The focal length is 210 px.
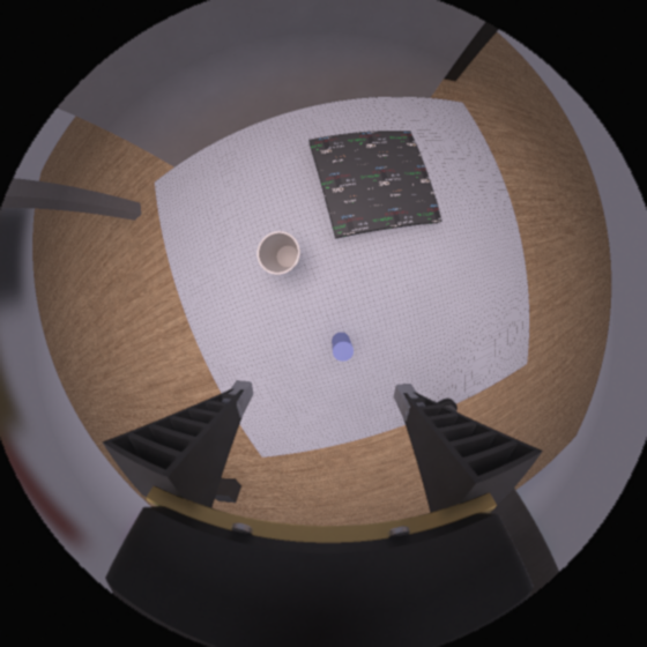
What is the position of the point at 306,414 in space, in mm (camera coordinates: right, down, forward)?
(-44, 237, 523)

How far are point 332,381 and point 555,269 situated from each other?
215.8 cm

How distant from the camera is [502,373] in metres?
0.499

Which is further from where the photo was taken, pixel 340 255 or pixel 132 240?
pixel 132 240

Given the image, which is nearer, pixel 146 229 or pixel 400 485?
pixel 146 229

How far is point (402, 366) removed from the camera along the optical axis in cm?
48.8

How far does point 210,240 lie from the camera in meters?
0.419

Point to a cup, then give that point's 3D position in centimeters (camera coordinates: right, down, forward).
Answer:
[279, 252], at (-9.3, -14.9, 42.4)

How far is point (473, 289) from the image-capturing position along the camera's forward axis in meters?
0.440

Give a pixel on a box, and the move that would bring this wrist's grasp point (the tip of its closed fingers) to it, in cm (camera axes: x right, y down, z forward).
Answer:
(373, 181), offset (10.4, -32.6, 26.2)

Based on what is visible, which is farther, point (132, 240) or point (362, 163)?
point (132, 240)

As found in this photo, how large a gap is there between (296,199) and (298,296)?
0.213 m

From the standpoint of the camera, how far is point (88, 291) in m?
1.092

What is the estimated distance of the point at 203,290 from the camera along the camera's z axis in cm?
44.7

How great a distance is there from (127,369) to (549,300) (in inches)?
145.29

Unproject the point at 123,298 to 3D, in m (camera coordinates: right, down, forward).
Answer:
(-1.537, -0.190, 1.113)

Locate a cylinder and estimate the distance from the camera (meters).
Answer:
(342, 347), 0.406 meters

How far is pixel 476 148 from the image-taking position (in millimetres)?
340

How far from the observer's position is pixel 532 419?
4.592ft

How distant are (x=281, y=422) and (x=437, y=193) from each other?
2.315 feet
